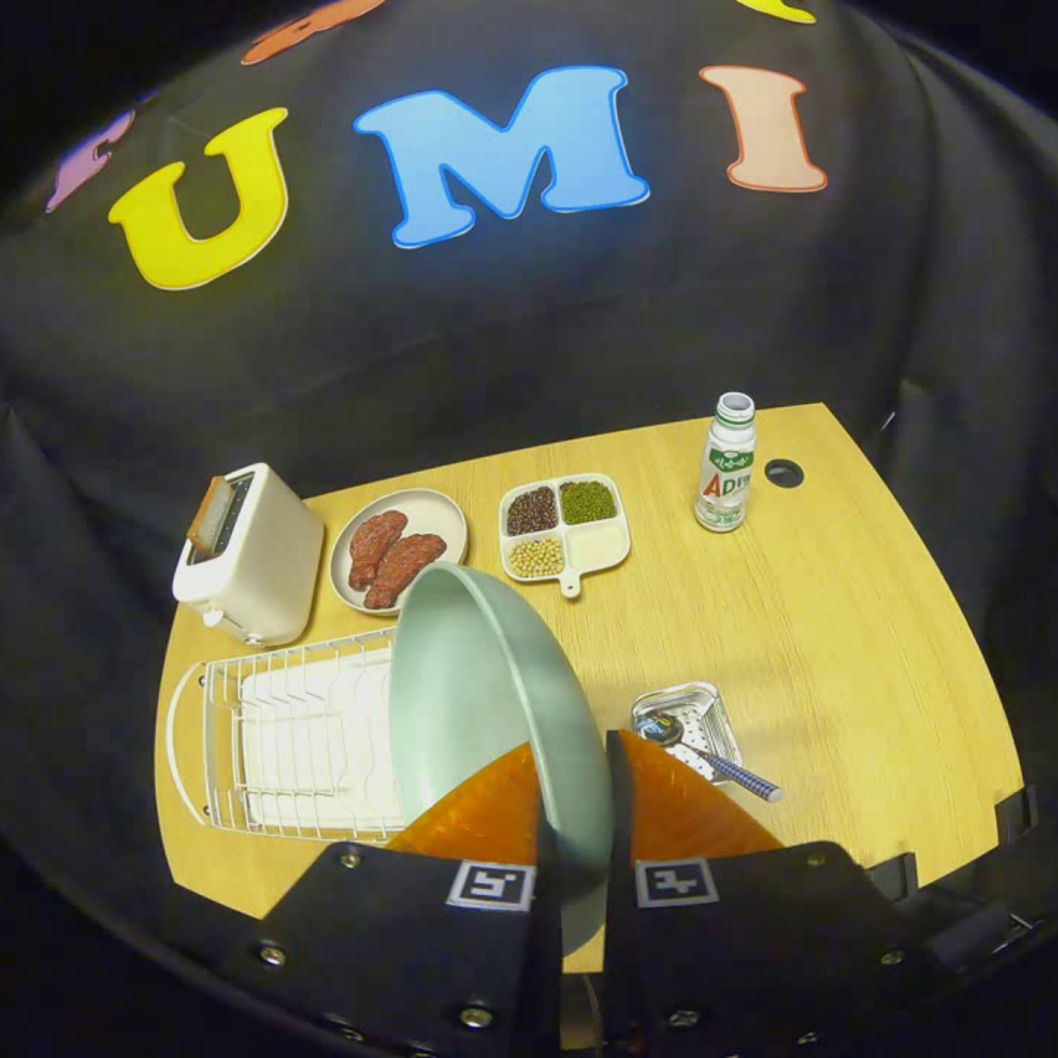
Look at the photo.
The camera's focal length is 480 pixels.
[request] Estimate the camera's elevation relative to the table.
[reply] around 18.5 in
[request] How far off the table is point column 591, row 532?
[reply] around 0.7 in
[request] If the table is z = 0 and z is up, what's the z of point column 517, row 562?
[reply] around 0.6 in
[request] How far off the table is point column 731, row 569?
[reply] around 0.0 in
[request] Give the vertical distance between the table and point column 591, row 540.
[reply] around 0.6 in
